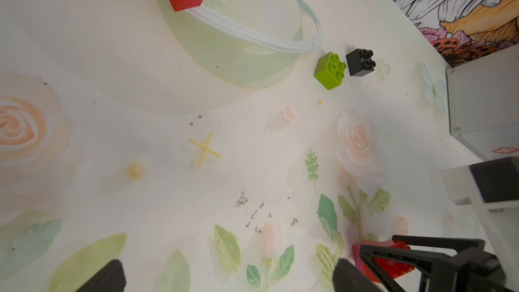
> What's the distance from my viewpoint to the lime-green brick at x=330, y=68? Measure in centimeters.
Depth: 28.1 centimeters.
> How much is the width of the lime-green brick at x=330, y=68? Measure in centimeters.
roughly 4.1 centimeters
